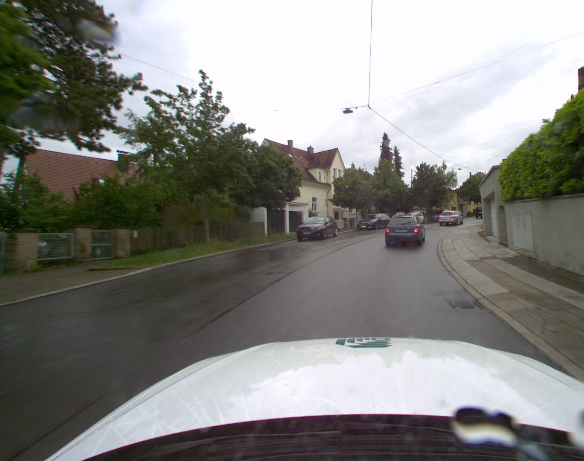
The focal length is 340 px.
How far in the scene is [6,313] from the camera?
7.23 meters

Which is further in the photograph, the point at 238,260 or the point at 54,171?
the point at 54,171

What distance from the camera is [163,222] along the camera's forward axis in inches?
849

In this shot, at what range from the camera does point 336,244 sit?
1675 centimetres

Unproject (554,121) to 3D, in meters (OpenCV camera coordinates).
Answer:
(5.55, -2.27, 6.05)

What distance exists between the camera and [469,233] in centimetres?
1897

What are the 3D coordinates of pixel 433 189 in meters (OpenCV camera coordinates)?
(20.59, -5.86, 45.22)

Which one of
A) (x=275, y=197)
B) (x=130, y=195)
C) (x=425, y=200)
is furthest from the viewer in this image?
(x=425, y=200)

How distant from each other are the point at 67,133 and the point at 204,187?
5.57 m

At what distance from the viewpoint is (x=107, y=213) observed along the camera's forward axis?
55.2 ft

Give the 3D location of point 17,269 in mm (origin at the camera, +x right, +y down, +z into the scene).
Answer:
(-8529, 1180, 12869)

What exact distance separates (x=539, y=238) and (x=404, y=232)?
21.3ft

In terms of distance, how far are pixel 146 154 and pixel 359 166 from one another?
69.1 ft

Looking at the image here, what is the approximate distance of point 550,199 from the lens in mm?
7115

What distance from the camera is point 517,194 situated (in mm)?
8982

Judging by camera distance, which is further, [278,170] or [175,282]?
[278,170]

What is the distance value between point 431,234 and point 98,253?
60.3ft

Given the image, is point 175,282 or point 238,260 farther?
point 238,260

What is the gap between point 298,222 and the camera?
3202 cm

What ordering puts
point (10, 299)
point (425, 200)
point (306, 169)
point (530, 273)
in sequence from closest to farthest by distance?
point (530, 273) < point (10, 299) < point (306, 169) < point (425, 200)

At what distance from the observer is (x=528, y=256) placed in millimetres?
8679

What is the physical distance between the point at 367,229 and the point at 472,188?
41377mm

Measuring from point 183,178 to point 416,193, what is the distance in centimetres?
3837
